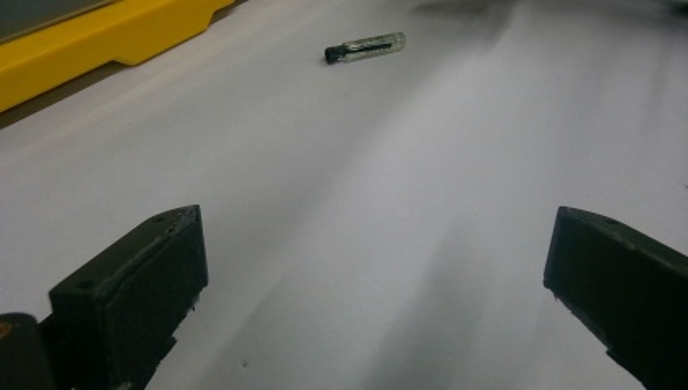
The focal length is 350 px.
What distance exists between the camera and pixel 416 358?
11.8 cm

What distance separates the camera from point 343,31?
0.736ft

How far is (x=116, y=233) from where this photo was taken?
0.428 feet

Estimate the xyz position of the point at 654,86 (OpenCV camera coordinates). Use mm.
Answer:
(204, -71, 230)

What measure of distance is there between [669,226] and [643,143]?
5.7 cm

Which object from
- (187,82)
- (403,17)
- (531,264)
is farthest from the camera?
(403,17)

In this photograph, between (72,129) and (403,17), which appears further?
(403,17)

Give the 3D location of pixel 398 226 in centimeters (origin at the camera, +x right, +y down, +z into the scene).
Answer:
(2.2, 1.3, 14.6)

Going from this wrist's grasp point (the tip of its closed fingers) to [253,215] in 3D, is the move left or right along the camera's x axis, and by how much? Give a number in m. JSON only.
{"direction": "left", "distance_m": 0.046}

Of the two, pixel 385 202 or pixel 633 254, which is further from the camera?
pixel 385 202

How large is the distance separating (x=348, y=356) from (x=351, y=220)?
0.05 meters

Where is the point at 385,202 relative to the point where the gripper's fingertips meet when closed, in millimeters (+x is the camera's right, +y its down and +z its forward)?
(8, -4, 39)

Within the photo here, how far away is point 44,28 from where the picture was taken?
151 mm

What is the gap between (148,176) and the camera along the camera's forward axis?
0.15m

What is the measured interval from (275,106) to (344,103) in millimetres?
36

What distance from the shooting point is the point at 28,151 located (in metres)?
0.15

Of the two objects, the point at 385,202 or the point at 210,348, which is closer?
the point at 210,348

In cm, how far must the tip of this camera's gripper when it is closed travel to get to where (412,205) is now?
4.5

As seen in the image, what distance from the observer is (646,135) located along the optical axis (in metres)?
0.20

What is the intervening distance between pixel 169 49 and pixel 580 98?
24.3 centimetres

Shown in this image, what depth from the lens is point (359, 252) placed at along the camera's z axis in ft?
0.45

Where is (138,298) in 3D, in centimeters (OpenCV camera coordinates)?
(-3.8, 1.9, 6.4)

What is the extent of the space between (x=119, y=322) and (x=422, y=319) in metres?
0.10

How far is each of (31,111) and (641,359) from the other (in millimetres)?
230

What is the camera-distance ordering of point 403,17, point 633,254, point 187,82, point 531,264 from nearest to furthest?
point 633,254 → point 531,264 → point 187,82 → point 403,17

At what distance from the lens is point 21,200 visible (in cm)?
13.4

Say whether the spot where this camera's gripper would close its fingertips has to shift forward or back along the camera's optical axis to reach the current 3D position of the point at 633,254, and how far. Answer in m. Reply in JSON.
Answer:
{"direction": "back", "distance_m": 0.048}
